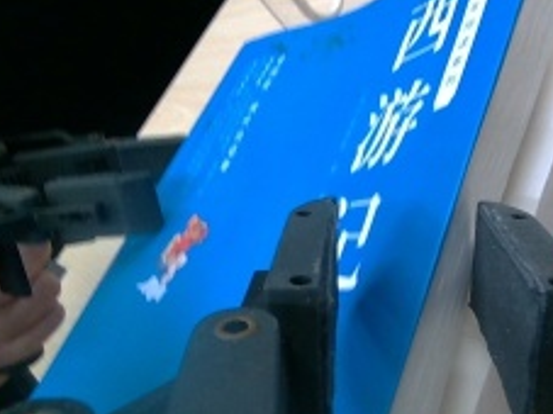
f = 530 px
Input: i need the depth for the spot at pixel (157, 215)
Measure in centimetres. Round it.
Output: 22cm
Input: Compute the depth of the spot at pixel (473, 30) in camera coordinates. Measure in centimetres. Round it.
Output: 14cm
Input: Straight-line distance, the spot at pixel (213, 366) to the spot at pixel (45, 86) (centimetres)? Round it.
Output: 104cm
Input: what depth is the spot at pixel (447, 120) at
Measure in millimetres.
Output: 131mm
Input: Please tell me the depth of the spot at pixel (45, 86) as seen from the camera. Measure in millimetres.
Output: 1001mm
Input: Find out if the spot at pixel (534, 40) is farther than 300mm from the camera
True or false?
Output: False
